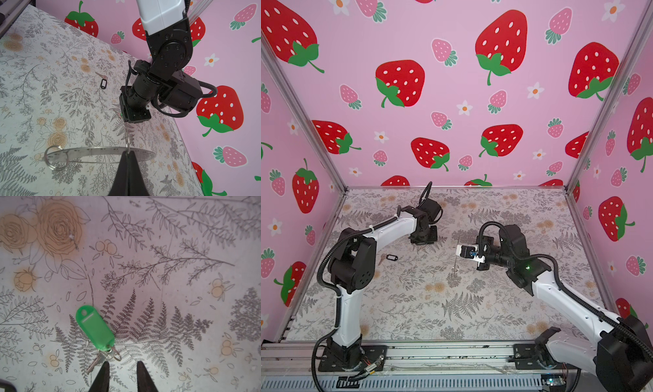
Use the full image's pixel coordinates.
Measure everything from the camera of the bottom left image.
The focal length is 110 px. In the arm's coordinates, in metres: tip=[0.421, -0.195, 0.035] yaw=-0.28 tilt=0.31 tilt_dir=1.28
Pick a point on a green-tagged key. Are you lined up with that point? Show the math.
Green-tagged key: at (94, 326)
Where the gripper would land: (122, 350)
Offset right in the image ≈ -0.026 m
Offset up in the image ≈ 0.027 m
Image right, in the arm's axes = (cos(yaw), sin(yaw)) = (cos(-0.28), sin(-0.28)) = (0.961, -0.276)
Image up, in the arm's axes = (-sin(yaw), cos(yaw)) = (0.276, 0.961)
Move = offset right * image right + offset up * image up = -0.026 * (0.961, -0.276) + 0.027 * (0.276, 0.961) = (-0.018, 0.033) m
New position = tip + move = (0.421, -0.195) + (-0.018, 0.033) = (0.403, -0.162) m
Length of the move = sqrt((-0.018)^2 + 0.033^2) = 0.038 m
Lined up (within 0.02 m)? 0.038 >= 0.02, so no
